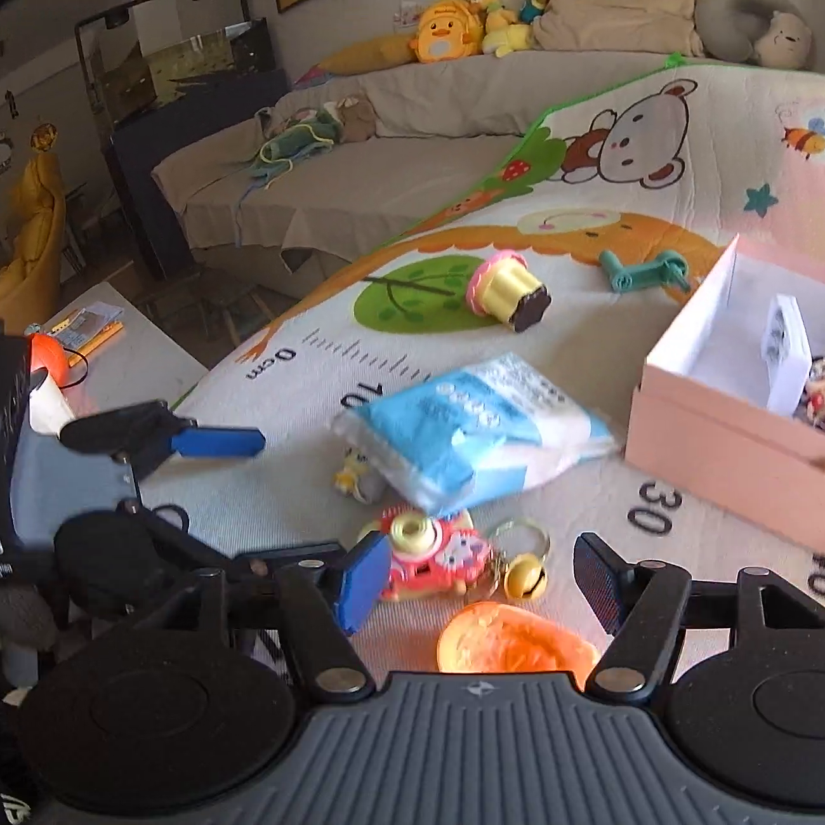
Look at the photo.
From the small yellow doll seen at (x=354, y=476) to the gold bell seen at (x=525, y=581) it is ten centimetres.
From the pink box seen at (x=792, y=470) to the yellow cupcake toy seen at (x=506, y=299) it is twenty-two centimetres.
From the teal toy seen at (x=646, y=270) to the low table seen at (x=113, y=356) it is ninety centimetres.
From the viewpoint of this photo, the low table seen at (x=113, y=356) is sixty-nine centimetres away.
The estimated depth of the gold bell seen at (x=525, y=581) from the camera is nineteen centimetres.
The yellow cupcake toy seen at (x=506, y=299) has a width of six centimetres.
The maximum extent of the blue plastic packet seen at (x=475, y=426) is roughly thirteen centimetres.
